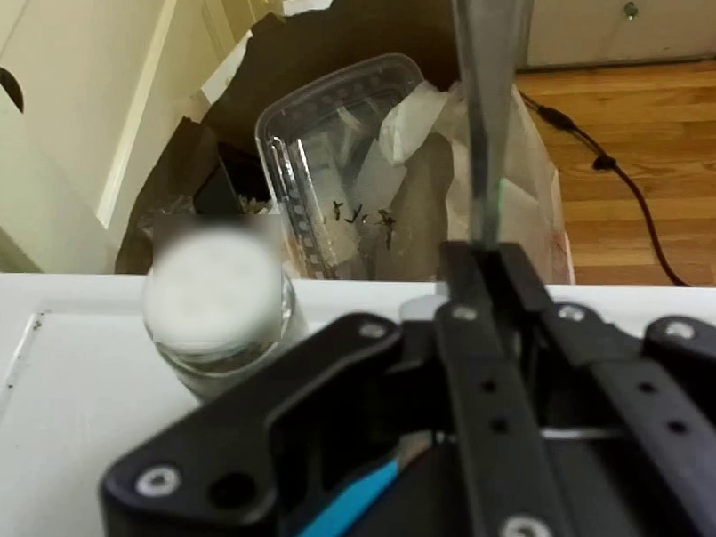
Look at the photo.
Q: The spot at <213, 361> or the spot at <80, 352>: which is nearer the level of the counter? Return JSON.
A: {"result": "spot at <80, 352>"}
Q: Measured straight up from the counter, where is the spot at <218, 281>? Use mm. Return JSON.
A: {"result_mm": 90}
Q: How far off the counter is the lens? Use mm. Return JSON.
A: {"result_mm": 242}
